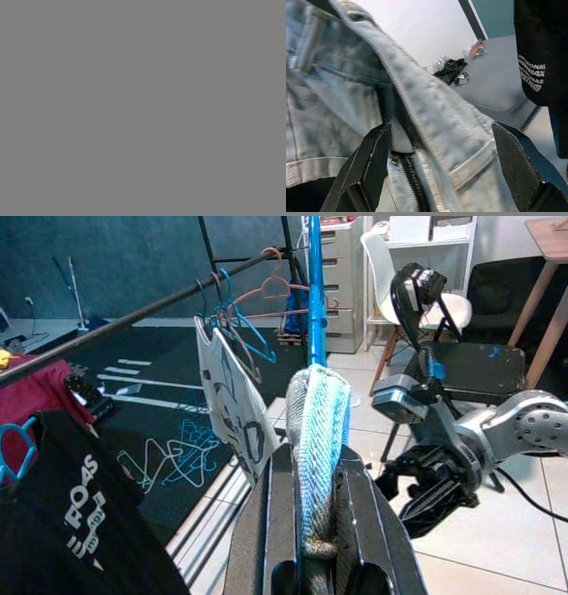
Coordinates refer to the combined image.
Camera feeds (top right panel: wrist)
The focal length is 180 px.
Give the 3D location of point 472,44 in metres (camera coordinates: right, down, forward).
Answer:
(0.281, -0.356, 1.104)

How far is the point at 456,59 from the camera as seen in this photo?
3.533ft

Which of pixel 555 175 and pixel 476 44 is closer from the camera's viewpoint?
pixel 555 175

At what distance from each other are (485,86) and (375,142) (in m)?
0.829

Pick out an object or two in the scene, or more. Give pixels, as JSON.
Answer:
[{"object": "hanging denim", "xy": [431, 106]}]

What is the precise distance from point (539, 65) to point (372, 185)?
0.439 metres

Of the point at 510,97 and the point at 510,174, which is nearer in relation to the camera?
the point at 510,174

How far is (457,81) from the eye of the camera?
3.127 feet

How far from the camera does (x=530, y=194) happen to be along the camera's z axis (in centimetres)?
7.2

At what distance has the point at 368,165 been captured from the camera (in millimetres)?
76

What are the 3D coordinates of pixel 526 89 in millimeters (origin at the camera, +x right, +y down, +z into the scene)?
(267, -33, 482)

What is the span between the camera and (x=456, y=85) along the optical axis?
0.954 meters

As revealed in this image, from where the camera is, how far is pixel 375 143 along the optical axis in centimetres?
8.5

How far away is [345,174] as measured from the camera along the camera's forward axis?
7.2 centimetres

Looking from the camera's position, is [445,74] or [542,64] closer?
[542,64]

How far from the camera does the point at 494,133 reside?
111 mm

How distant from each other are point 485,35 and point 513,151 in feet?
3.807

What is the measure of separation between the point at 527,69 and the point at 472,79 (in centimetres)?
48.8
